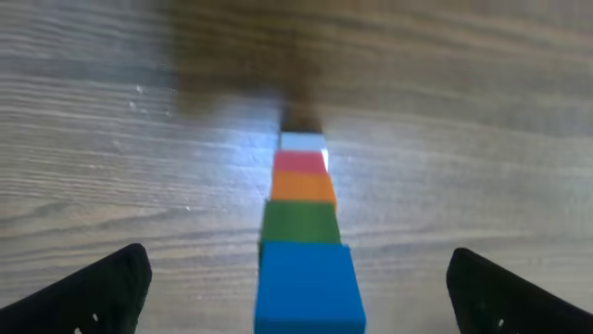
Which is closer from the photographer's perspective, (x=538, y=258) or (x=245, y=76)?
(x=245, y=76)

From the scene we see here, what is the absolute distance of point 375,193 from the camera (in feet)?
0.667

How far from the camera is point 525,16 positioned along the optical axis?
0.530ft

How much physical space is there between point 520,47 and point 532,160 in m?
0.074

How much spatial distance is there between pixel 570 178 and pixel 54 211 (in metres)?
0.348

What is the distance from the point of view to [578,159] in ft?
0.641

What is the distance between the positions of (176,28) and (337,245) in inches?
5.52

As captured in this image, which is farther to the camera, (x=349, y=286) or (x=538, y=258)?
(x=538, y=258)

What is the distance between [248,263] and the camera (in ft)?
0.740

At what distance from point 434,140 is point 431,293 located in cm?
13.1

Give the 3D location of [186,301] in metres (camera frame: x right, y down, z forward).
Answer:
(-0.086, 0.104, 0.241)

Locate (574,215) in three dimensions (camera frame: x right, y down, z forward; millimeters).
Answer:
(197, 32, 213)

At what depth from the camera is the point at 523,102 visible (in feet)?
0.591

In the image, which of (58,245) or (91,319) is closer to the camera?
(91,319)

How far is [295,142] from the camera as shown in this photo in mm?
172

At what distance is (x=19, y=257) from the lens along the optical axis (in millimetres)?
220

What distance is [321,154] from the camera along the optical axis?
15.9cm

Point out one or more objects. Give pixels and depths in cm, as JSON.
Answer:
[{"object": "table", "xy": [482, 110], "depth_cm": 18.1}]
